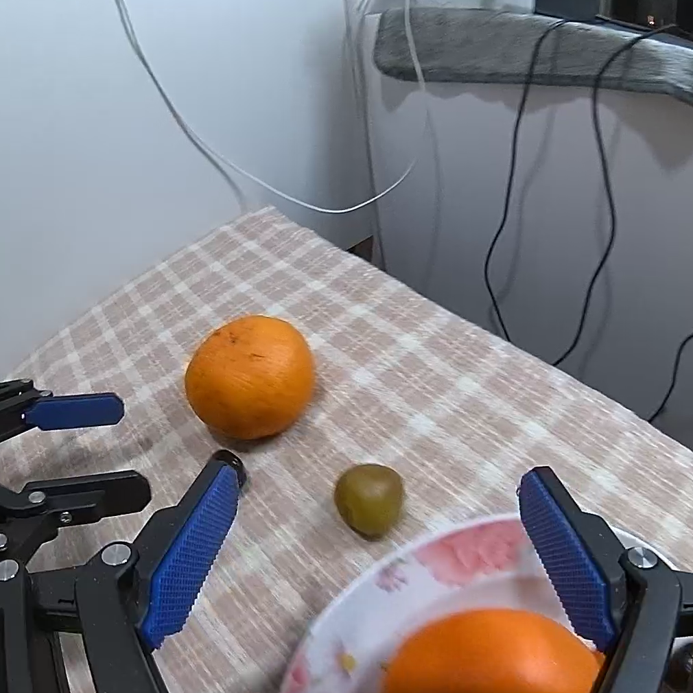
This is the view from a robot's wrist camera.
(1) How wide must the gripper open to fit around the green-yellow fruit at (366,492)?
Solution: 0.031 m
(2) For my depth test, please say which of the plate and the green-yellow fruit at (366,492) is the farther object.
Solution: the green-yellow fruit
